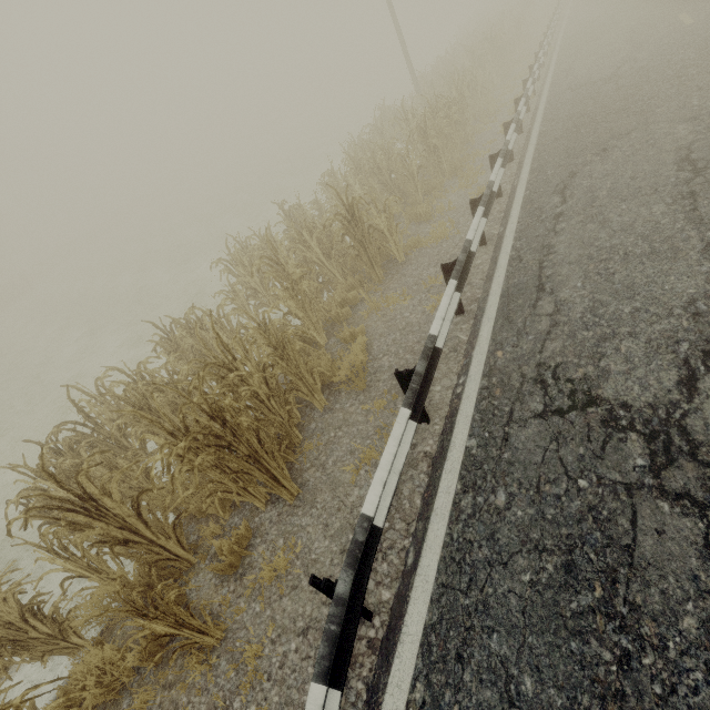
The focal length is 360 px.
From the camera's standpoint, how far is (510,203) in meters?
7.16

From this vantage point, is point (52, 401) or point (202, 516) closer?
point (202, 516)

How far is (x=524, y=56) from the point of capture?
59.0 ft

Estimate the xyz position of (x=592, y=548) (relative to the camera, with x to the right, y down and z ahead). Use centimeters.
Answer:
(173, 141, 258)

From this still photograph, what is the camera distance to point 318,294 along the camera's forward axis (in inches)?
281

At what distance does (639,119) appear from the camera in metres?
7.18

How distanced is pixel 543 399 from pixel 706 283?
2166 millimetres

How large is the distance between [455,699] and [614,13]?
79.7ft

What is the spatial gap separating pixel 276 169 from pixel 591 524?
34887mm

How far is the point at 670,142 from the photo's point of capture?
6043mm

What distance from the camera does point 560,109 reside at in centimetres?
976

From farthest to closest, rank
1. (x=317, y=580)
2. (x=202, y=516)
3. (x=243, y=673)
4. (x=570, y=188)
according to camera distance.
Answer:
(x=570, y=188), (x=202, y=516), (x=243, y=673), (x=317, y=580)

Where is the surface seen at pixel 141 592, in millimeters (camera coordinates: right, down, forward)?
(-2391, 2664, 3975)

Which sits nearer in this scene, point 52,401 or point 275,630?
point 275,630

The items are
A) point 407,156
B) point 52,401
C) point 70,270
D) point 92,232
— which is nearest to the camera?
point 407,156

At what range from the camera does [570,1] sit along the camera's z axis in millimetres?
25375

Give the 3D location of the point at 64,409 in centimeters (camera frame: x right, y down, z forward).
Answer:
(-912, 173, 1116)

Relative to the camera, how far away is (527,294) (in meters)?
4.90

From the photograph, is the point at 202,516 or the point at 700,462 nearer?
the point at 700,462

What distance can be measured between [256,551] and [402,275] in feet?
17.5

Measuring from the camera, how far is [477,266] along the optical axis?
617 cm
